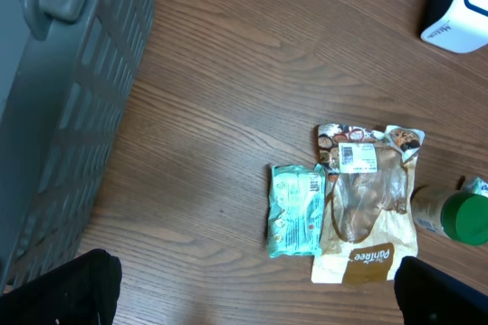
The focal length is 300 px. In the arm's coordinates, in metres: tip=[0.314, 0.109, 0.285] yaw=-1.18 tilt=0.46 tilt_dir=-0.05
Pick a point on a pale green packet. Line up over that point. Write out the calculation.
Pale green packet: at (298, 182)
Where the gripper would land: (207, 180)
Error right in the picture ≈ 0.114 m
Error up in the picture ≈ -0.001 m
Picture right, in the arm's axes = (cos(yaw), sin(yaw)) = (cos(-1.18), sin(-1.18)) = (0.381, -0.925)
Picture up, in the arm's axes = (-sin(yaw), cos(yaw)) = (0.925, 0.381)
Move = error right · picture right + error up · picture up = 0.114 · (0.381, -0.925) + (-0.001) · (0.925, 0.381) = (0.043, -0.106) m
Goal = tip + move = (0.314, 0.109) + (0.043, -0.106) = (0.357, 0.003) m
Length of the move = √(0.043² + (-0.106)²) = 0.114 m
Lined up before moving (within 0.02 m)? 0.114 ≥ 0.02, so no
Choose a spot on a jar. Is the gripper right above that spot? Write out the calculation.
Jar: at (457, 214)
Where the gripper would land: (207, 180)
Error right in the picture ≈ 0.302 m
Error up in the picture ≈ -0.037 m
Picture right, in the arm's axes = (cos(yaw), sin(yaw)) = (cos(-1.18), sin(-1.18)) = (0.381, -0.925)
Picture up, in the arm's axes = (-sin(yaw), cos(yaw)) = (0.925, 0.381)
Move = error right · picture right + error up · picture up = 0.302 · (0.381, -0.925) + (-0.037) · (0.925, 0.381) = (0.081, -0.293) m
Goal = tip + move = (0.314, 0.109) + (0.081, -0.293) = (0.395, -0.184) m
Length of the move = √(0.081² + (-0.293)²) = 0.304 m
Lined up (within 0.02 m)? 0.304 ≥ 0.02, so no
